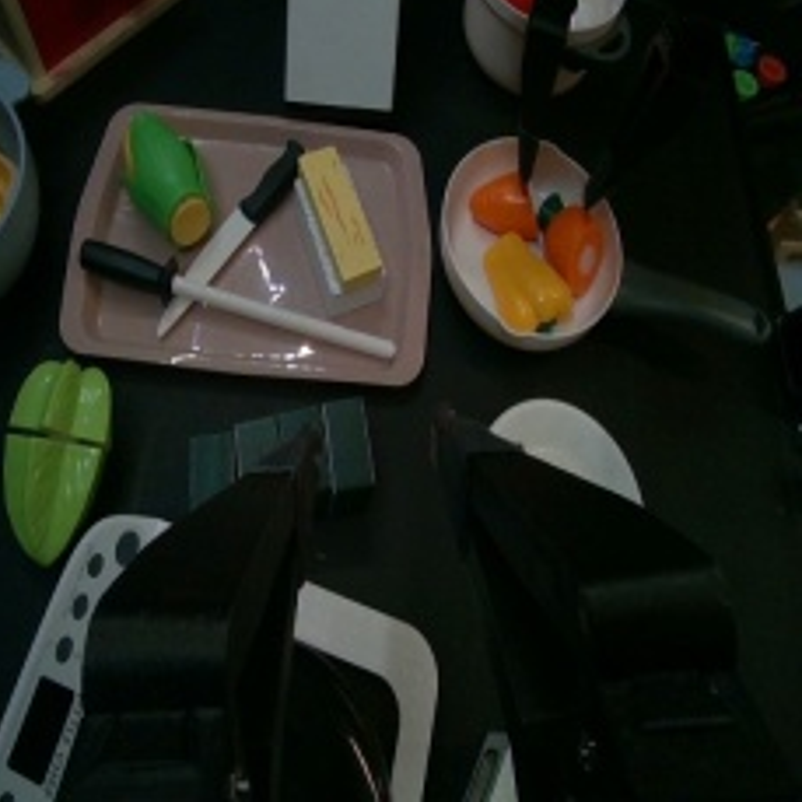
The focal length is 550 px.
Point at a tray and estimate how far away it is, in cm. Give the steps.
Location: (99, 316)
Edges: (74, 225), (429, 265)
Apparent size = √((429 − 74)² + (265 − 225)²) = 357 px
Physical size ≈ 21.5 cm
Depth = focal length × physical size ÷ apparent size = 550 × 21.5 ÷ 357 = 33.1 cm
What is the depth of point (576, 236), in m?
0.332
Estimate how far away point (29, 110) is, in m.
0.366
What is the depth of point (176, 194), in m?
0.306
